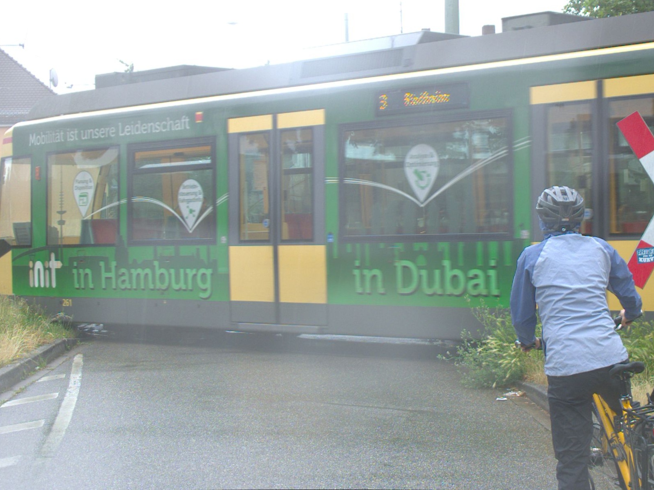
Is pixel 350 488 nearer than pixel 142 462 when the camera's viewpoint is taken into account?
Yes

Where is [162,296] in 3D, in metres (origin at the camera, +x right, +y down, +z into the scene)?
(-2.02, 0.63, 17.26)

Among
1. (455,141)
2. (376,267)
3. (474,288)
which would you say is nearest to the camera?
(455,141)

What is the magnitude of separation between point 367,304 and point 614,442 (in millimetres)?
8542

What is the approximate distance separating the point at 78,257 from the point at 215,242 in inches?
110

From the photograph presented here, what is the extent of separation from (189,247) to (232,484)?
8841 mm

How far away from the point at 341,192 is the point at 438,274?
166cm

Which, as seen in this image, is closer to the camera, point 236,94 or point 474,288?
point 474,288

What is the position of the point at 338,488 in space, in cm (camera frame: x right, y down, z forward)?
(7, 140, 809)

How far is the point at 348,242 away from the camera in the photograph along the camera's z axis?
14.9 meters

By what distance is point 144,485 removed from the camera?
8.17 metres

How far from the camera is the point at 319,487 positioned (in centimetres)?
813

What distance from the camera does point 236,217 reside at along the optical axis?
16.3 m

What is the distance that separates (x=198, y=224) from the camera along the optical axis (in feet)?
55.1

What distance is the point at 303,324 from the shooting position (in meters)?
15.6

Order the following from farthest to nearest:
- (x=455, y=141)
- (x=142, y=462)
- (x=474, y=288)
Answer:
(x=474, y=288)
(x=455, y=141)
(x=142, y=462)

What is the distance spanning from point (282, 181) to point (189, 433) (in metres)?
6.59

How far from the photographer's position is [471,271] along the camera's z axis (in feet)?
45.5

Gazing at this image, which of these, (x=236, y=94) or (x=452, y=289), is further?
(x=236, y=94)

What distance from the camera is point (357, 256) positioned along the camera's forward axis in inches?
589

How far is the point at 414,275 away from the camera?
47.2ft

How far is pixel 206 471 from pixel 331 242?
6821 millimetres

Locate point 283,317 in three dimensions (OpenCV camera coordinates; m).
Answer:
(-0.49, 0.80, 15.71)
